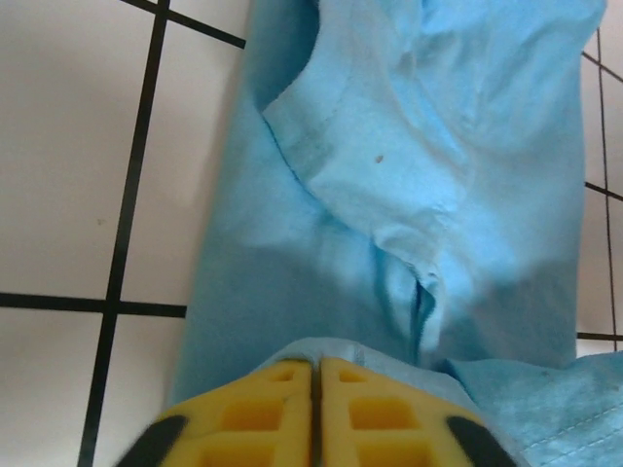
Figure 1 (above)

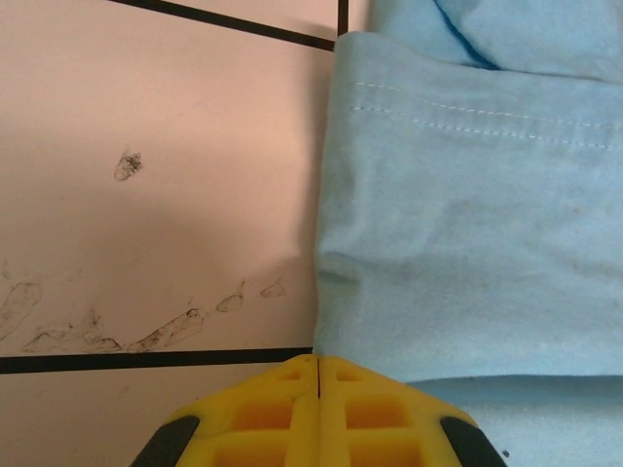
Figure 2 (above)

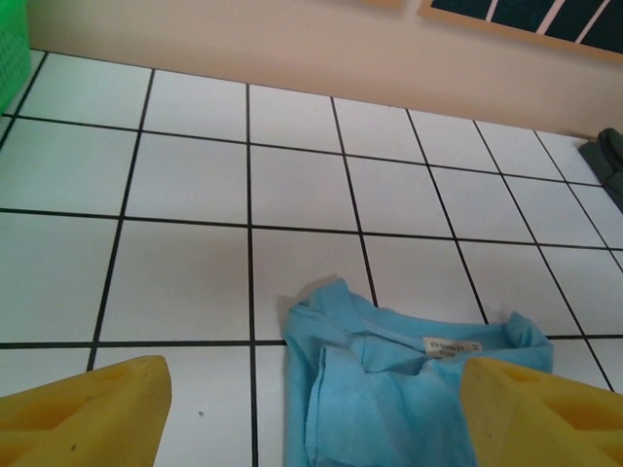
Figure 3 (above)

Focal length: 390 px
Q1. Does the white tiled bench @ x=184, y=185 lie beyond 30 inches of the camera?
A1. nope

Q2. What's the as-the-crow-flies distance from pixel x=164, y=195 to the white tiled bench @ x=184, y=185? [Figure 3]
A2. 0.7 inches

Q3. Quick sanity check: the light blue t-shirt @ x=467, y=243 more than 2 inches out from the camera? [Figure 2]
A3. yep

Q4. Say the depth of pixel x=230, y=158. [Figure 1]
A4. 5.3 inches

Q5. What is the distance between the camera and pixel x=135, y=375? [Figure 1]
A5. 4.5 inches

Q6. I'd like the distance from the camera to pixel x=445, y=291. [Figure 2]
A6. 4.9 inches

